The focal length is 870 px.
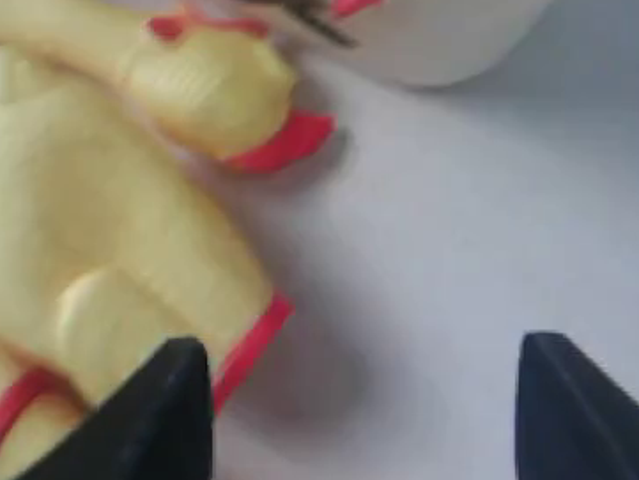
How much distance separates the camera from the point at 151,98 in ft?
0.985

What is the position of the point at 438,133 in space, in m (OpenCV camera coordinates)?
(0.045, -0.040, 0.328)

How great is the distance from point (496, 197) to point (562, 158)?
0.097ft

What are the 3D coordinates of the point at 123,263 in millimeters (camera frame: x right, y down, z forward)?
(-57, 6, 260)

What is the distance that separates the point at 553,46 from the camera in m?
0.331

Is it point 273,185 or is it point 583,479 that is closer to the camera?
point 583,479

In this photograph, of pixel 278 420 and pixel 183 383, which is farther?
pixel 278 420

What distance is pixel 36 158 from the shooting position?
0.820ft

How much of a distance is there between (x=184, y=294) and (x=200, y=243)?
1.6 cm

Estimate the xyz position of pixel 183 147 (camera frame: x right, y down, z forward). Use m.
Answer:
(-0.049, -0.033, 0.314)

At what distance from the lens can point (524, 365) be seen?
11.3 centimetres

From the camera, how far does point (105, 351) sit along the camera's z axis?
258 millimetres

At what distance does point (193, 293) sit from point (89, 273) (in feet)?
0.100

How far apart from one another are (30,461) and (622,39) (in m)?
0.256

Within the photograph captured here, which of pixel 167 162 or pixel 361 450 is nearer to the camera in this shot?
pixel 167 162

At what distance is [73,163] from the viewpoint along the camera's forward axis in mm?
254

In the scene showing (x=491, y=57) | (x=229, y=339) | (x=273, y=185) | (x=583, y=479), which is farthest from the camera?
(x=273, y=185)

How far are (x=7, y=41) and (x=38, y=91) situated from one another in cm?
6.2

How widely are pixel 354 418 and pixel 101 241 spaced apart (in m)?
0.115

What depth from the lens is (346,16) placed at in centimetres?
24.7

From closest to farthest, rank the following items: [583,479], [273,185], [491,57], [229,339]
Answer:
[583,479]
[229,339]
[491,57]
[273,185]

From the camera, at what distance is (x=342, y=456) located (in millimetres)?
316

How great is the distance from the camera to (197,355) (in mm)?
112
